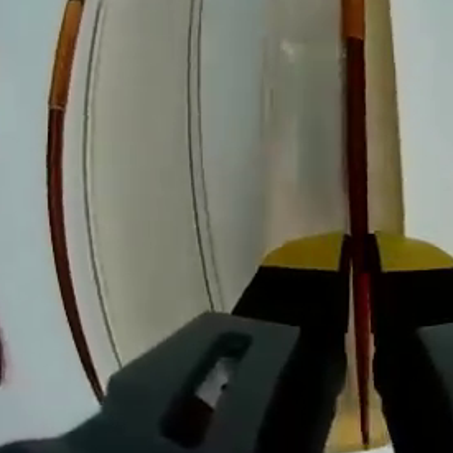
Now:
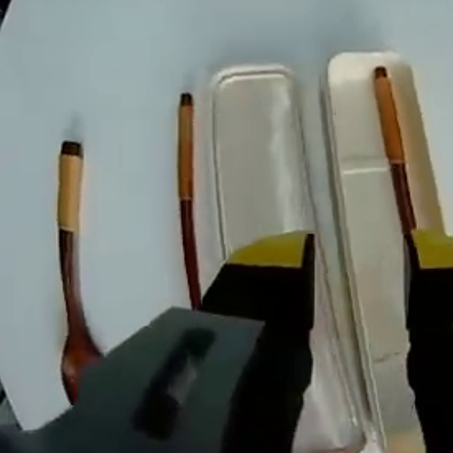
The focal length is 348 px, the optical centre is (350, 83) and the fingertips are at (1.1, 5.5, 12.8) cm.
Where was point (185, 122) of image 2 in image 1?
[71, 20]
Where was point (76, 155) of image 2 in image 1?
out of view
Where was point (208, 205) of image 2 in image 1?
[79, 114]
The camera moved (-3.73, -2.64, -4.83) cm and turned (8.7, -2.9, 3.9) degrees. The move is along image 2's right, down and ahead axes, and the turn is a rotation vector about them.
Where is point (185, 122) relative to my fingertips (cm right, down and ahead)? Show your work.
In image 1: (71, 20)
Lens distortion: too large to triangulate
Depth by eye ~ 18.6 cm
Right of the camera ~ -9.7 cm
Down from the camera ~ 2.3 cm
From the fingertips = (right, down, depth) - fingertips = (-9.7, 2.3, 18.6) - (1.1, 5.5, 12.8) = (-10.8, -3.2, 5.8) cm
Between the fingers? no
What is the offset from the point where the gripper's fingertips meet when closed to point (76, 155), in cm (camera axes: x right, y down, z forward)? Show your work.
In image 1: out of view, so can't triangulate
Depth by eye ~ 16.0 cm
Right of the camera ~ -16.7 cm
Down from the camera ~ 4.4 cm
From the fingertips = (right, down, depth) - fingertips = (-16.7, 4.4, 16.0) - (1.1, 5.5, 12.8) = (-17.8, -1.1, 3.2) cm
Between the fingers? no
